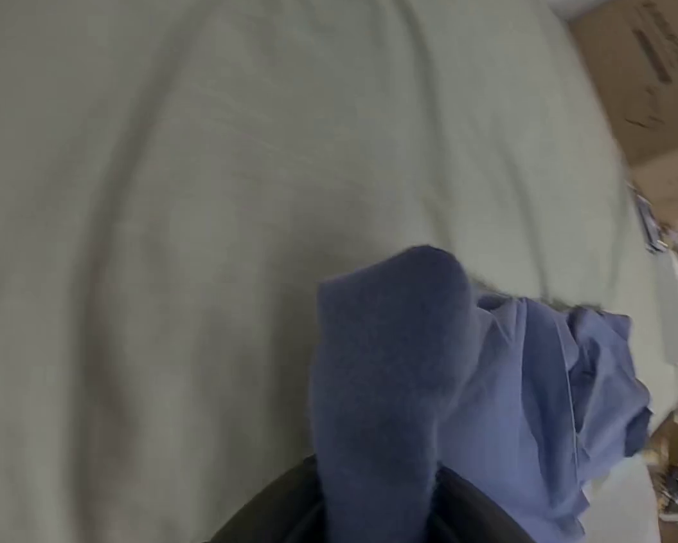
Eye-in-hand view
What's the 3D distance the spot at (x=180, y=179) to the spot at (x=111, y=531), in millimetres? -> 150
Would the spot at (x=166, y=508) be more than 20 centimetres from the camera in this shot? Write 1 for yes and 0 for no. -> 0
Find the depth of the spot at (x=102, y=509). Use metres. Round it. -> 0.10
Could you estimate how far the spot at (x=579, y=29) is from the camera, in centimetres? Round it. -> 84
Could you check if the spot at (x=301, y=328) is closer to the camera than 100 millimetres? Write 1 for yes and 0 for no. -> 0
